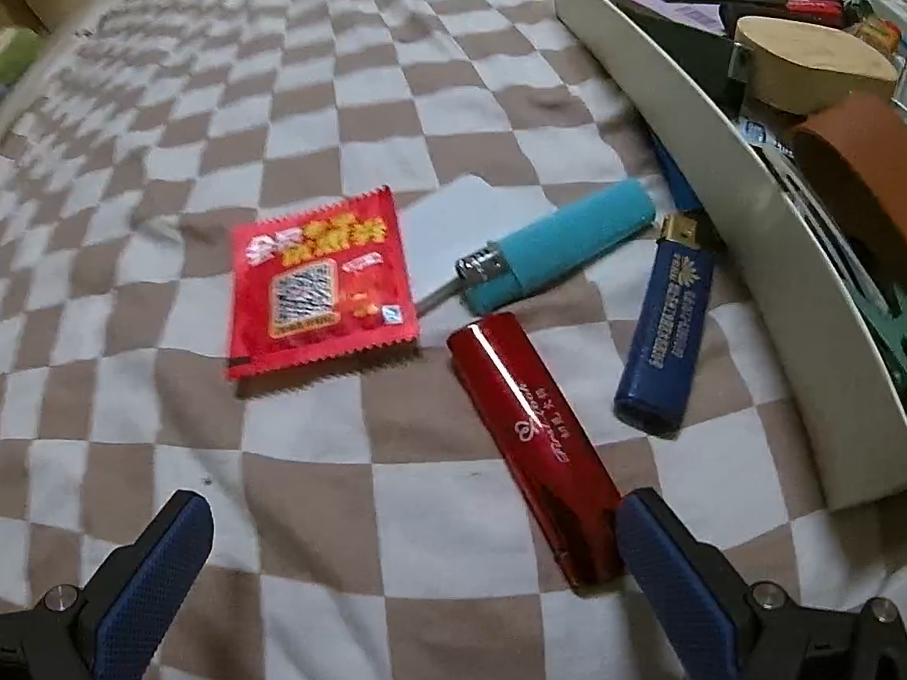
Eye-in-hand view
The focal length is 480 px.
- From this photo, how wide is the red lighter?
- 2.4 centimeters, roughly.
- If I'm looking through this camera, how far away is the red packet?
- Roughly 17.0 centimeters.
- Work out how far the red lighter is from the camera's viewpoint.
- 12.2 centimeters from the camera.
